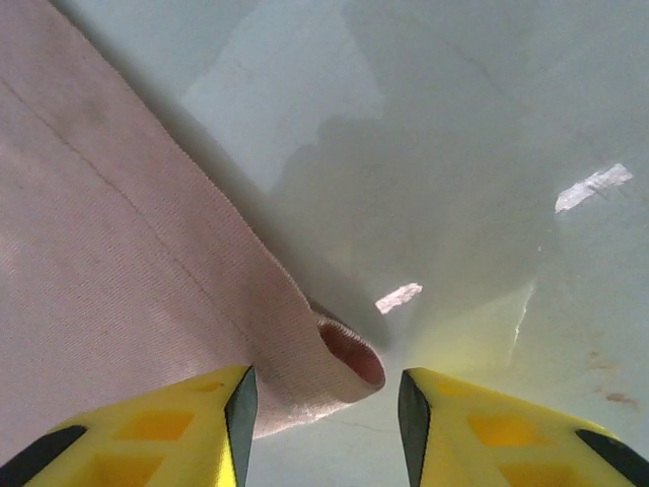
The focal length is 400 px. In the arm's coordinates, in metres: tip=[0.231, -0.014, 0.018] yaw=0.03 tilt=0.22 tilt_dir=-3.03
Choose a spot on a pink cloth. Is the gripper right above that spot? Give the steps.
Pink cloth: pixel (140, 286)
Spot straight below the gripper: (330, 377)
Gap right in the image: about -0.052 m
Gap up in the image: about 0.016 m
Image right, in the arm's axes = (cos(yaw), sin(yaw)) = (cos(0.03), sin(0.03)) = (1.000, 0.030)
Image up, in the arm's axes = (-sin(yaw), cos(yaw)) = (-0.030, 1.000)
Move = gap right * image right + gap up * image up = -0.052 * (1.000, 0.030) + 0.016 * (-0.030, 1.000) = (-0.052, 0.014) m
Target = tip + move = (0.231, -0.014) + (-0.052, 0.014) = (0.179, 0.000) m
Distance to move = sqrt((-0.052)^2 + 0.014^2) = 0.054 m
Lined up (within 0.02 m)? 0.054 >= 0.02, so no
